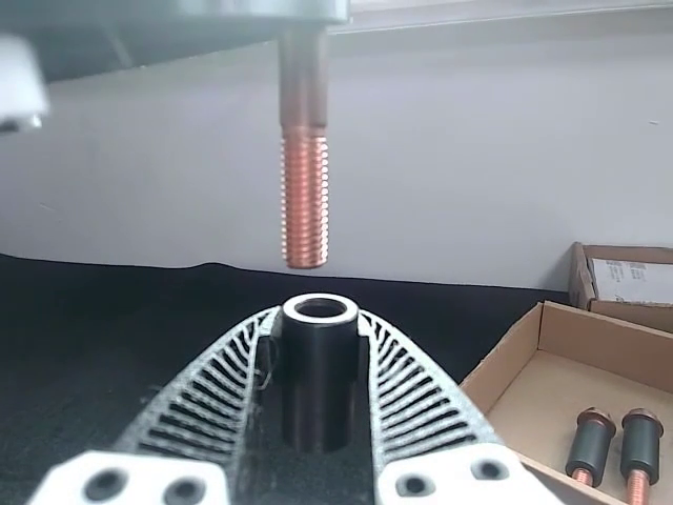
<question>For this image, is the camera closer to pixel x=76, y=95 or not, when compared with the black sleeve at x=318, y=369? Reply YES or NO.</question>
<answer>NO</answer>
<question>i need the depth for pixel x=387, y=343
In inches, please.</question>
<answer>4.6 inches or so.</answer>
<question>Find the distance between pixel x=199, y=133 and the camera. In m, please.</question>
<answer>Its depth is about 0.478 meters.</answer>
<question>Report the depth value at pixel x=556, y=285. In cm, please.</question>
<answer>About 45.0 centimeters.</answer>
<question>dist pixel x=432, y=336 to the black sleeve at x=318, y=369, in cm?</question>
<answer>About 30.7 centimeters, straight-line.</answer>
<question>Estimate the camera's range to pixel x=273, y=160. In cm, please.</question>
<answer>Maybe 46.8 centimeters.</answer>
